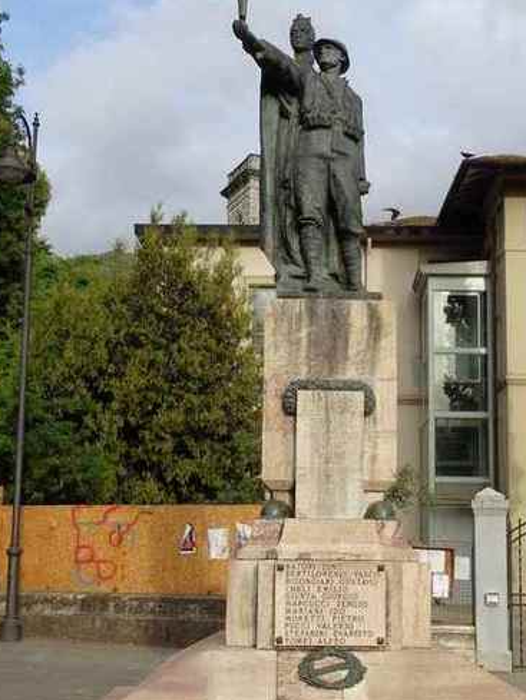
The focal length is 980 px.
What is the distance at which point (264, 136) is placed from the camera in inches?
318

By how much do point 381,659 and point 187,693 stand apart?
116 centimetres

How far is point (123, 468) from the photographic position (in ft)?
66.0

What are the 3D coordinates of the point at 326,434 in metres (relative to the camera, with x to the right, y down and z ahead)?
(0.45, 0.61, 6.98)

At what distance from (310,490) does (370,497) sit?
47cm

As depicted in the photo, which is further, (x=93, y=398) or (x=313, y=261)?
(x=93, y=398)

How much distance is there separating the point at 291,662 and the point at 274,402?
2.13 meters

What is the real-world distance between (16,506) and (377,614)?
985 cm

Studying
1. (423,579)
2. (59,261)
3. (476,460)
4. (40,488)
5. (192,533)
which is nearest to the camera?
(423,579)

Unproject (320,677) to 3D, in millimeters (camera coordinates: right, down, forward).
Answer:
(329, 1889, 5548)

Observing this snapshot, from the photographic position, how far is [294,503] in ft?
22.9

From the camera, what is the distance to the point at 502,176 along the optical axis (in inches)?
893

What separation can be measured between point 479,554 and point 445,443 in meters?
11.7

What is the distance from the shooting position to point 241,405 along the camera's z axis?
66.9ft

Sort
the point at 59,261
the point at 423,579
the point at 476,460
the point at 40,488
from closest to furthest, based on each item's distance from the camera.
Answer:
1. the point at 423,579
2. the point at 40,488
3. the point at 476,460
4. the point at 59,261

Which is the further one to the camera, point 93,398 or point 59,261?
point 59,261

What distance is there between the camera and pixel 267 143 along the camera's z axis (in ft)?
26.5

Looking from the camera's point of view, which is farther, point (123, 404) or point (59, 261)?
point (59, 261)

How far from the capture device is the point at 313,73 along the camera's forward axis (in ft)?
26.1

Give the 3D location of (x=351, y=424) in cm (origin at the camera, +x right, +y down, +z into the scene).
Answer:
(64, 54, 701)

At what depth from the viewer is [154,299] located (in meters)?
20.7

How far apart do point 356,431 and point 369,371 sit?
19.6 inches

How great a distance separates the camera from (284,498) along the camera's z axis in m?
7.12
